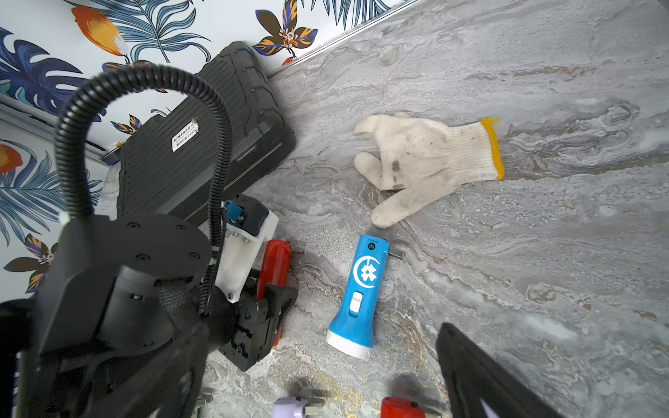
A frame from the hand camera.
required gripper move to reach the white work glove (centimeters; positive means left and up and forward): (-13.5, +0.8, +22.0)
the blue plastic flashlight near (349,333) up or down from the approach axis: down
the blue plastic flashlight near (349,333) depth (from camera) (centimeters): 23.6
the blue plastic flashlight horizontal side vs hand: right
